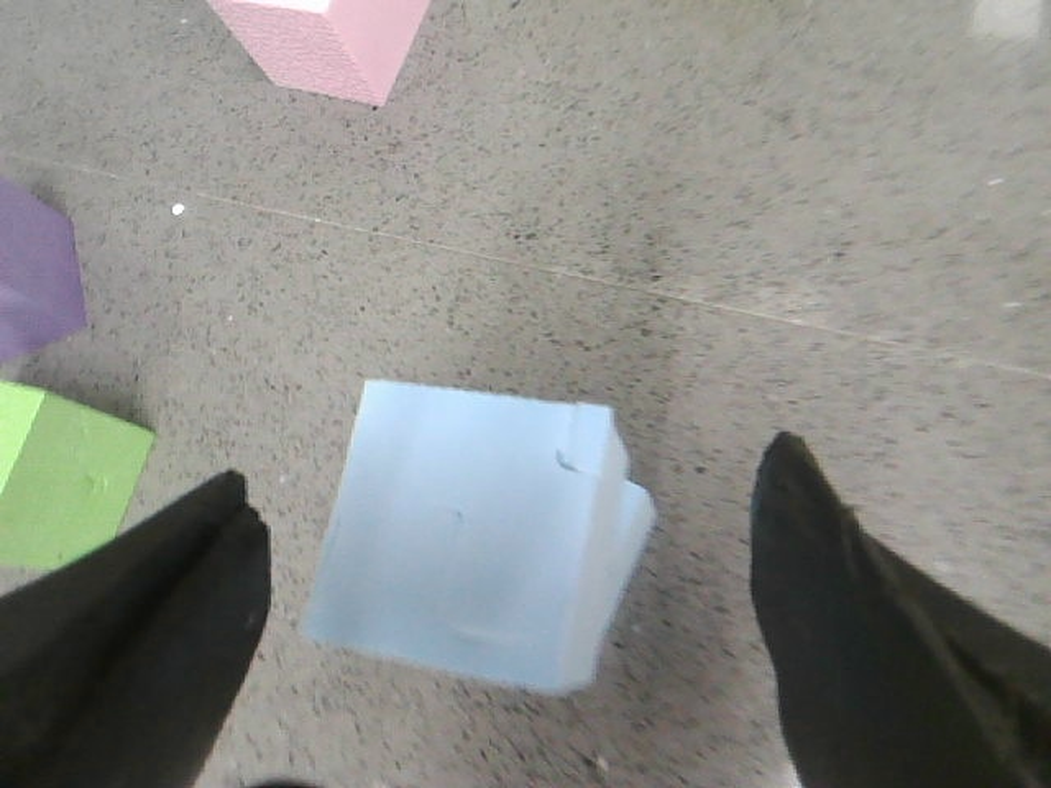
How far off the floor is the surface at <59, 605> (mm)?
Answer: Around 225 mm.
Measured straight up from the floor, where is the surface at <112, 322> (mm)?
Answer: Around 0 mm.
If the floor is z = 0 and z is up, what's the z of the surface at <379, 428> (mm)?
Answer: Around 119 mm.
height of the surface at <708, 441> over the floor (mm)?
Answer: Around 0 mm.
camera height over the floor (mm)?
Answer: Around 288 mm.
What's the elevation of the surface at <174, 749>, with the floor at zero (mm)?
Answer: Around 206 mm.
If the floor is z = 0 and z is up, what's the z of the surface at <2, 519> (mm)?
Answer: Around 57 mm.
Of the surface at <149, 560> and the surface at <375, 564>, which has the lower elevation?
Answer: The surface at <375, 564>.
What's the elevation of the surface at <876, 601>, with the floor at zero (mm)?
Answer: Around 199 mm.
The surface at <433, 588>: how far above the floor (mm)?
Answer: Around 118 mm.
